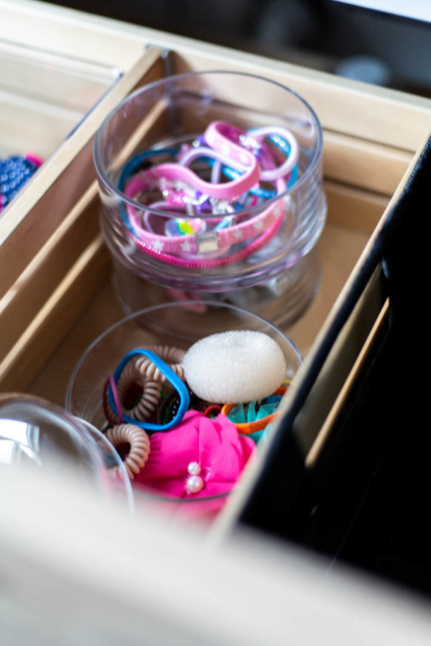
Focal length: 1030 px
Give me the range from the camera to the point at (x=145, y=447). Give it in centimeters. Its depth is about 54.9 cm.
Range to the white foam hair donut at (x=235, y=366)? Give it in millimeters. That's 558 mm.
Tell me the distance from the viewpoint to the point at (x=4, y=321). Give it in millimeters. Depth: 573 mm.
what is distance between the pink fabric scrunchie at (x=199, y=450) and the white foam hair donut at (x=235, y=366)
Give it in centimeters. ~4.9 cm
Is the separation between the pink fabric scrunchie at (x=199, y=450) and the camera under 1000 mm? yep
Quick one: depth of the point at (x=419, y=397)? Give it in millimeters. Roughly 568 mm.
